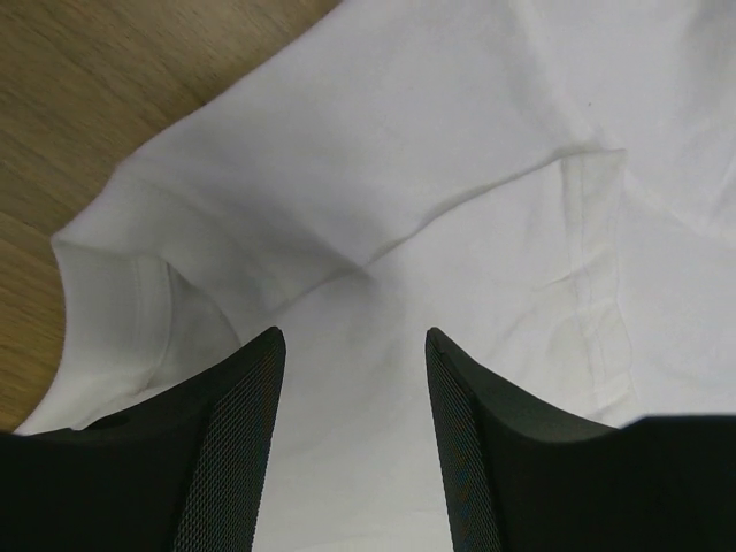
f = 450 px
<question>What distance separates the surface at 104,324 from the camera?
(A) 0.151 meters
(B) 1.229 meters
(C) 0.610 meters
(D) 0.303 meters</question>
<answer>(A)</answer>
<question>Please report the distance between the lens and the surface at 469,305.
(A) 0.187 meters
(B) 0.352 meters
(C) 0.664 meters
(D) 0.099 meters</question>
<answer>(A)</answer>
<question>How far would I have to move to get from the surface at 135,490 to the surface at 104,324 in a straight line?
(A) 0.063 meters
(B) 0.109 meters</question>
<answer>(B)</answer>
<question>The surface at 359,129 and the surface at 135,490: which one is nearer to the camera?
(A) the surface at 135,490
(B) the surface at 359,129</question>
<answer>(A)</answer>
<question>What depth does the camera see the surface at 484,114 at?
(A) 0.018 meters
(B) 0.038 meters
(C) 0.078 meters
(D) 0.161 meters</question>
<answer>(D)</answer>
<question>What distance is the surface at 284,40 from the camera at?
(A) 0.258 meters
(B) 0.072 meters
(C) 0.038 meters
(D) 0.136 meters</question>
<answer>(D)</answer>
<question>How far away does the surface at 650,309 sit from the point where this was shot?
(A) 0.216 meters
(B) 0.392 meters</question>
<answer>(A)</answer>
